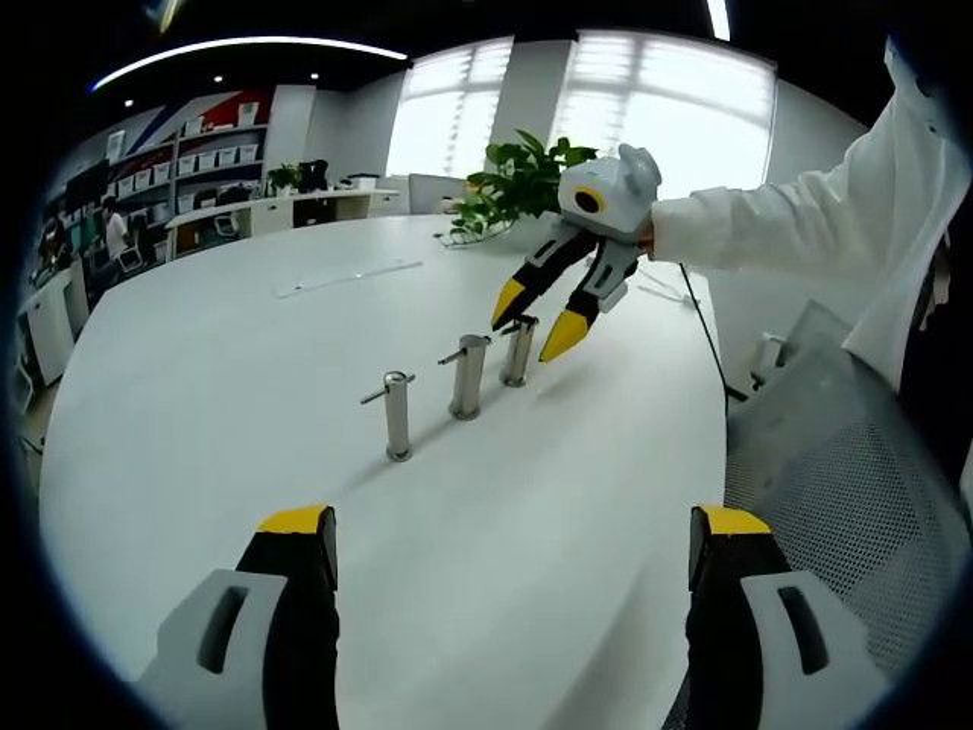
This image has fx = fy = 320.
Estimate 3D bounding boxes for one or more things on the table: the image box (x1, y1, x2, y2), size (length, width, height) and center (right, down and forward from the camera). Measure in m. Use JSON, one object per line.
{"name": "metal cylinder with pin", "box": [360, 371, 415, 462], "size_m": [0.029, 0.010, 0.064], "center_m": [-0.061, 0.036, 0.192]}

